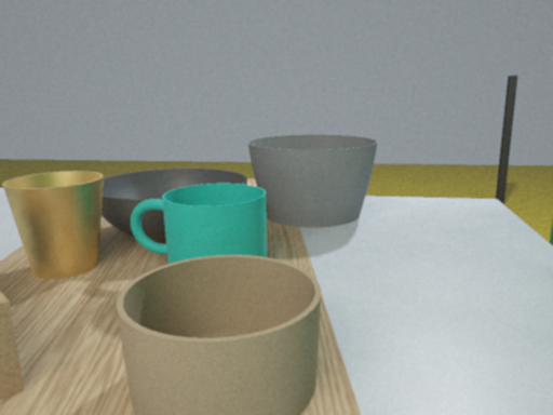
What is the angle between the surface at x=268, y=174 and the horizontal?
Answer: 79°.
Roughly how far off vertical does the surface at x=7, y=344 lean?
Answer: 0°.
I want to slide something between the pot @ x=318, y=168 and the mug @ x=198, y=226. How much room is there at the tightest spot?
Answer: 0.10 m.
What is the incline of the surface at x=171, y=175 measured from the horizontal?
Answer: 78°.
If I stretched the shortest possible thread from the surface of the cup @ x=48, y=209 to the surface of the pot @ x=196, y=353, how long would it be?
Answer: 0.16 m.
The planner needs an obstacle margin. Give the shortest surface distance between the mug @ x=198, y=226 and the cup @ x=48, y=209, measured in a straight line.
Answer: 0.03 m.
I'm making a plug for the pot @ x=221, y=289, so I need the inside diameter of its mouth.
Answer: 0.11 m.
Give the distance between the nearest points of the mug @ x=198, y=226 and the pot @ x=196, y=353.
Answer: 0.07 m.
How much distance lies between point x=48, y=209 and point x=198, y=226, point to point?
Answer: 0.14 m.
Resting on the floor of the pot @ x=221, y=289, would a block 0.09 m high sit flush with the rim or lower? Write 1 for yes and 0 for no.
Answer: 0
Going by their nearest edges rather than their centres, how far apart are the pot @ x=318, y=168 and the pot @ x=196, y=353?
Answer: 0.24 m.
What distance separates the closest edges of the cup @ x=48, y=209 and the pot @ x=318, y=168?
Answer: 0.19 m.
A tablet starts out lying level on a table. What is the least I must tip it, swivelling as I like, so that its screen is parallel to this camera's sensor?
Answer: 75°.
